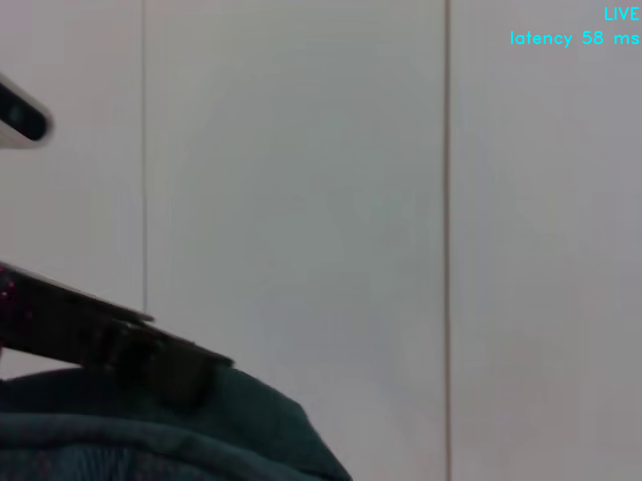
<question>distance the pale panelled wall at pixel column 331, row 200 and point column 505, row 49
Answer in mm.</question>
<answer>173 mm.</answer>
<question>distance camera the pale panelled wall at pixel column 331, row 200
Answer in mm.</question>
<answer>495 mm.</answer>
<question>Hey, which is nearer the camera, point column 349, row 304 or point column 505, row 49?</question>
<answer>Point column 505, row 49.</answer>
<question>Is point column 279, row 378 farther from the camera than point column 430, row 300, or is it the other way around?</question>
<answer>Point column 279, row 378.</answer>
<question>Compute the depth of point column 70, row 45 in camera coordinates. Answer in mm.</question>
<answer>688 mm.</answer>
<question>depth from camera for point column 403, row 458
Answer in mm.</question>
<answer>464 mm.</answer>
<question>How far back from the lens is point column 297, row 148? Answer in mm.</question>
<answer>514 mm.</answer>
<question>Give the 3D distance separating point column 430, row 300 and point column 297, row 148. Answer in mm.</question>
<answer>172 mm.</answer>
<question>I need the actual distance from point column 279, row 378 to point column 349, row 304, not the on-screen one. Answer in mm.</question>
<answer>99 mm.</answer>
